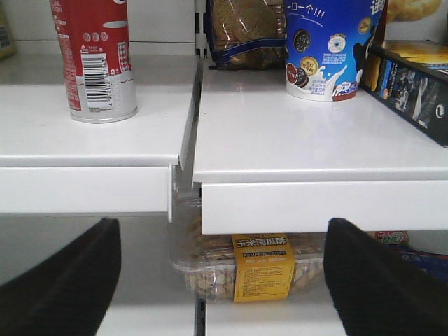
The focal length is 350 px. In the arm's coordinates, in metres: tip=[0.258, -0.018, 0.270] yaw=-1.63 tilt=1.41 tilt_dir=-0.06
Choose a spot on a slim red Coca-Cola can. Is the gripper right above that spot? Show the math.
Slim red Coca-Cola can: pixel (92, 31)
Where the gripper would land: (221, 275)
Gap right in the image ≈ -0.090 m
Gap up in the image ≈ 0.163 m
Image right, in the arm's axes = (cos(yaw), sin(yaw)) = (cos(-1.63), sin(-1.63)) = (-0.059, -0.998)
Image up, in the arm's axes = (-sin(yaw), cos(yaw)) = (0.998, -0.059)
Move = gap right * image right + gap up * image up = -0.090 * (-0.059, -0.998) + 0.163 * (0.998, -0.059) = (0.168, 0.080) m
Goal = tip + move = (0.258, -0.018) + (0.168, 0.080) = (0.426, 0.062) m
Length of the move = sqrt(0.168^2 + 0.080^2) = 0.186 m
Lined up (within 0.02 m)? 0.186 >= 0.02, so no
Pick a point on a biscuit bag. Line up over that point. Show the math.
Biscuit bag: pixel (245, 29)
Where the gripper would land: (221, 275)
Gap right in the image ≈ 0.028 m
Gap up in the image ≈ 0.340 m
Image right, in the arm's axes = (cos(yaw), sin(yaw)) = (cos(-1.63), sin(-1.63)) = (-0.059, -0.998)
Image up, in the arm's axes = (-sin(yaw), cos(yaw)) = (0.998, -0.059)
Move = gap right * image right + gap up * image up = 0.028 * (-0.059, -0.998) + 0.340 * (0.998, -0.059) = (0.338, -0.048) m
Goal = tip + move = (0.258, -0.018) + (0.338, -0.048) = (0.596, -0.066) m
Length of the move = sqrt(0.338^2 + (-0.048)^2) = 0.341 m
Lined up before moving (within 0.02 m)? 0.341 >= 0.02, so no
